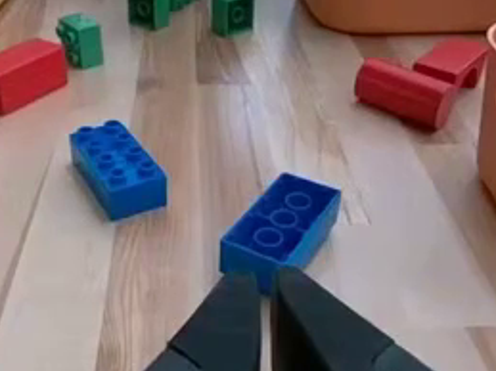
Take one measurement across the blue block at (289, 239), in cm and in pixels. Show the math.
True span ≈ 3.7 cm
Edge pixels: (253, 206), (311, 259)
Apparent span = √((311 − 253)² + (259 − 206)²) = 79 px
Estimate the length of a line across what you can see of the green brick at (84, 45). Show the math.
True span ≈ 4.2 cm
Edge pixels: (71, 14), (93, 66)
Apparent span = √((93 − 71)² + (66 − 14)²) = 56 px
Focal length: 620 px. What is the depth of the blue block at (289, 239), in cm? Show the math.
Depth = focal length × true span / apparent span = 620 × 3.7 / 79 = 29.0 cm
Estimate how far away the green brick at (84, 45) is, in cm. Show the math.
Depth = focal length × true span / apparent span = 620 × 4.2 / 56 = 46.5 cm
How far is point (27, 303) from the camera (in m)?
0.28
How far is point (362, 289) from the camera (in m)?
0.28
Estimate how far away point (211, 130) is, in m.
0.40
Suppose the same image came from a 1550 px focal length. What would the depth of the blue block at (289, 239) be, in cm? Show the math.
Depth = focal length × true span / apparent span = 1550 × 3.7 / 79 = 72.6 cm
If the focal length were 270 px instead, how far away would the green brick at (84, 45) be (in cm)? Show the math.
Depth = focal length × true span / apparent span = 270 × 4.2 / 56 = 20.2 cm
